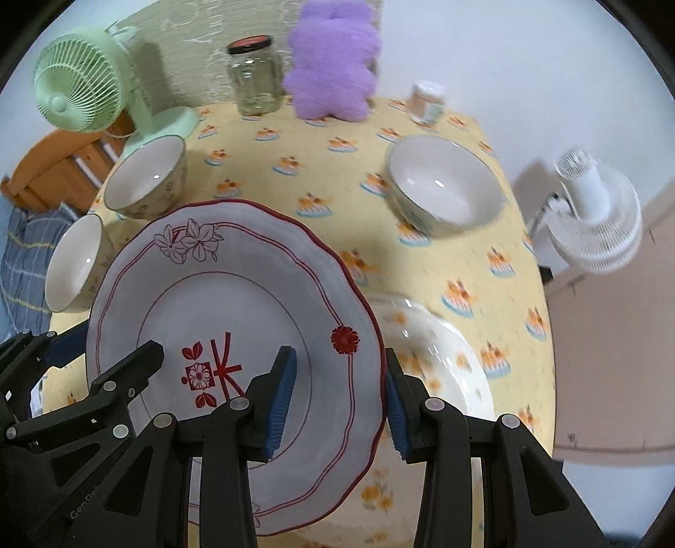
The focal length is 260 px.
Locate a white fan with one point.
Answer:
(595, 215)

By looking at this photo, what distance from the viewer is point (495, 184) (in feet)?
0.73

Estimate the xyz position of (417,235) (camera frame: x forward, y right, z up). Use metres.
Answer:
(0.275, 0.091, 0.059)

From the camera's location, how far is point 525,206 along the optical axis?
0.62m

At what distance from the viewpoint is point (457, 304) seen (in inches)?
9.71

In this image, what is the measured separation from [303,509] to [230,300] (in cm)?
11.4

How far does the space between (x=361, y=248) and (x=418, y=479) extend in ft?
0.76

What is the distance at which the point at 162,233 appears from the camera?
0.12m

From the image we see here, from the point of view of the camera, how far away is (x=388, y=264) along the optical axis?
0.855 ft

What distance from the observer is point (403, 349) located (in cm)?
18.9

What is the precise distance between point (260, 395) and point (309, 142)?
13.64 inches

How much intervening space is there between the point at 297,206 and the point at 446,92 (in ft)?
1.28

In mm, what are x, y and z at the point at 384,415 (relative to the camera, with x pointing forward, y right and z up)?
(94, 20, -50)

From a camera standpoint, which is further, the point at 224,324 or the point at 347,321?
the point at 224,324

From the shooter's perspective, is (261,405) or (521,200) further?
(521,200)

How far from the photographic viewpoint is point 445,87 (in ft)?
1.15

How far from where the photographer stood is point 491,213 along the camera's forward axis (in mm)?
213

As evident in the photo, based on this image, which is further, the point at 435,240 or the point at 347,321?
the point at 435,240
